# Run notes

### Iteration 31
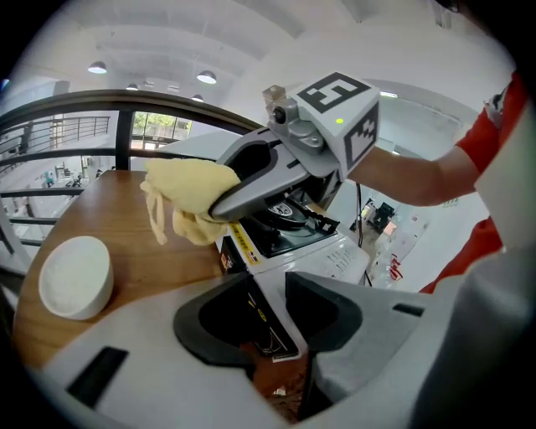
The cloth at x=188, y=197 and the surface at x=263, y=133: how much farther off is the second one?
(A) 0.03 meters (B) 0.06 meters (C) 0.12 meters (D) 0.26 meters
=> A
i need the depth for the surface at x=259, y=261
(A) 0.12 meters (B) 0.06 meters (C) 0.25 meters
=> A
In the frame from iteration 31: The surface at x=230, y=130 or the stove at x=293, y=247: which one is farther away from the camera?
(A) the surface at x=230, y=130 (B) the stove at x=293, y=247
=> A
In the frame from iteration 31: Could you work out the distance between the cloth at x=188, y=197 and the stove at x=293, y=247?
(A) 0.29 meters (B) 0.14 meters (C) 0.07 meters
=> B

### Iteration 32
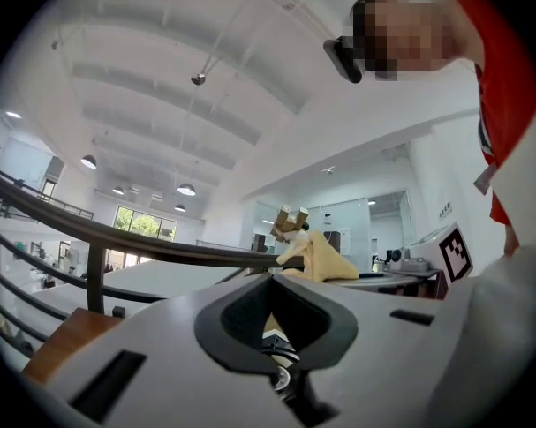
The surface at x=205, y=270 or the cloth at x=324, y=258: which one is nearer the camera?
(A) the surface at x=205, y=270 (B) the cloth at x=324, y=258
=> B
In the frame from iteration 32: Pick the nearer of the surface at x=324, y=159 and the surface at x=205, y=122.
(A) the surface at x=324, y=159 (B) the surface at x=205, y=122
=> A
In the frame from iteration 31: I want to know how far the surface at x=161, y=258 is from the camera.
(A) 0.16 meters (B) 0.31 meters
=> A
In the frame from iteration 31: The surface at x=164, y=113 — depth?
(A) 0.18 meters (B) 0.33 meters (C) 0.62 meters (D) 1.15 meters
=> B
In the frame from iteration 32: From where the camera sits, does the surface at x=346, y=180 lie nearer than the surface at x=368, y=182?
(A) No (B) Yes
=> A
